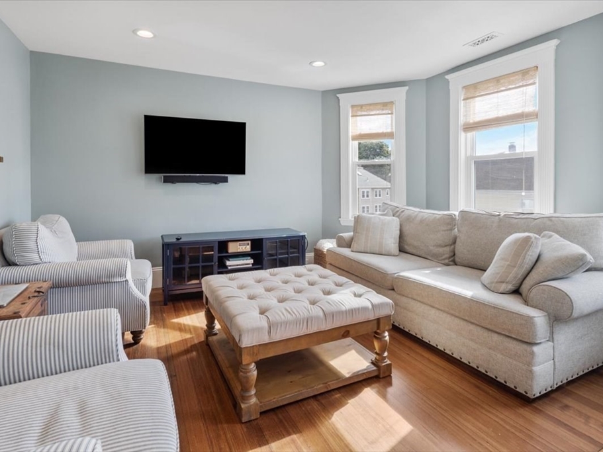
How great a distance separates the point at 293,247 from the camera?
12.6ft

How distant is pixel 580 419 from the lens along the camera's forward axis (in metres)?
1.70

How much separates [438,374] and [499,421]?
43 cm

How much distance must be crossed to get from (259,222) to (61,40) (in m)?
2.52

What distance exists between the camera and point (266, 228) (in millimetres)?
4207

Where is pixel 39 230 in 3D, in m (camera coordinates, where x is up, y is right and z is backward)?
(-0.03, -1.59, -2.06)

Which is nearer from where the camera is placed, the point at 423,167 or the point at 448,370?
the point at 448,370

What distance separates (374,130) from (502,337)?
2.98m

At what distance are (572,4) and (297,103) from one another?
268cm

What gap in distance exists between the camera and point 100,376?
1128 mm

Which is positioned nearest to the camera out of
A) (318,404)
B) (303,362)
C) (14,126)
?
(318,404)

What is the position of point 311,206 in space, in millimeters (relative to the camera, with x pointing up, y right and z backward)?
(259, 126, -4526)

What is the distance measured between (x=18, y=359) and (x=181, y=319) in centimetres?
181

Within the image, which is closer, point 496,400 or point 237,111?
point 496,400

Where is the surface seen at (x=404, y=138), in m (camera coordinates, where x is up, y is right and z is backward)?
(1.04, 1.22, -4.17)

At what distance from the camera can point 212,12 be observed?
2452 mm

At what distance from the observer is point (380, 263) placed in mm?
2915

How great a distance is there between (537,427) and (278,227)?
3126 mm

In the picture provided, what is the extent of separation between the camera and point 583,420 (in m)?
1.69

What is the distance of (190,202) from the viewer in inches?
150

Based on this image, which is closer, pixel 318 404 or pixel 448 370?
pixel 318 404

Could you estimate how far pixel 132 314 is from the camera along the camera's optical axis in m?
2.28

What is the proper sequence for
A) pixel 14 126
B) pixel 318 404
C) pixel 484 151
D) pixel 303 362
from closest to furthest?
pixel 318 404 < pixel 303 362 < pixel 14 126 < pixel 484 151
